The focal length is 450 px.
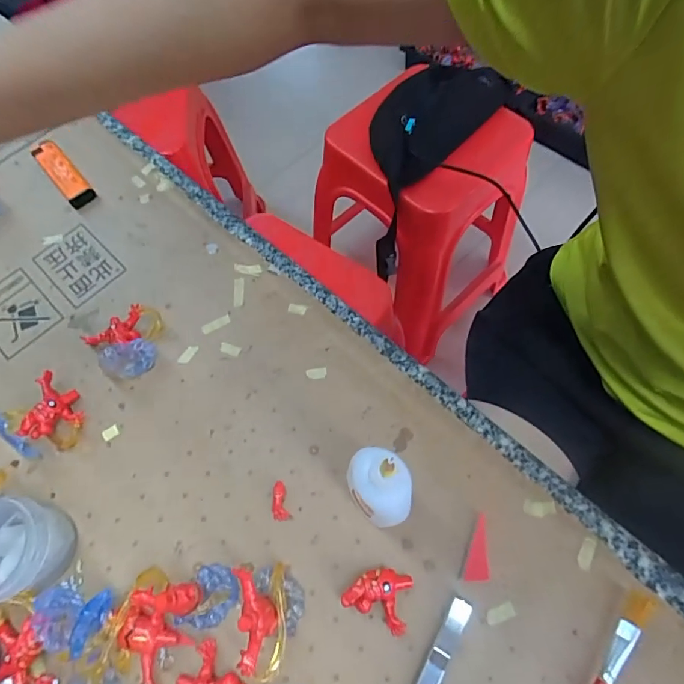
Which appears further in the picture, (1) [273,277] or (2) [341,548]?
(1) [273,277]

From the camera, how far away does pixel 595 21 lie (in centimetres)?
17.9

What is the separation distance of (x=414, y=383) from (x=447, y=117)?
62.1 cm

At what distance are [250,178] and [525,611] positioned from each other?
1.32 metres

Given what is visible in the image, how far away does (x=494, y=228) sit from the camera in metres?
1.12

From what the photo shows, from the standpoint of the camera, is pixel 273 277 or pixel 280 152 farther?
pixel 280 152

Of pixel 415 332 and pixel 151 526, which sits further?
pixel 415 332

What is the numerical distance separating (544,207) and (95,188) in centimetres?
116.4

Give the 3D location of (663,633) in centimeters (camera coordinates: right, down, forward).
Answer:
(18.3, 16.6, 25.5)

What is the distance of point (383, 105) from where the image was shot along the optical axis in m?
0.77

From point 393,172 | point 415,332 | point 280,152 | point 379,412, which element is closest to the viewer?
point 379,412

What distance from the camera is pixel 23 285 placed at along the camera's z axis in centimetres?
37.4

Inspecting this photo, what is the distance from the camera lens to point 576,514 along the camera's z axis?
289 mm

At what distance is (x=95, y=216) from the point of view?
400 millimetres

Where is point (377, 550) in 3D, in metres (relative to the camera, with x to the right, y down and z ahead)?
(0.022, 0.129, 0.278)

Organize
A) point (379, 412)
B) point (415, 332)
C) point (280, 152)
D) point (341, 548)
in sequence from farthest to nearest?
point (280, 152) → point (415, 332) → point (379, 412) → point (341, 548)

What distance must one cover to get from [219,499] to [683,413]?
0.37 m

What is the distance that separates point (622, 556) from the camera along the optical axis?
27.9cm

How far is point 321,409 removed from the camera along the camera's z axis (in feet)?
1.03

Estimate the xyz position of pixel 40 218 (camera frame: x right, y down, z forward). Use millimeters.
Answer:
(-267, -109, 403)

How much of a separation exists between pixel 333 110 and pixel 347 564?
1230 mm

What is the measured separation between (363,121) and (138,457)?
684 millimetres

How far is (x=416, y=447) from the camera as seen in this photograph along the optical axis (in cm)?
30.3
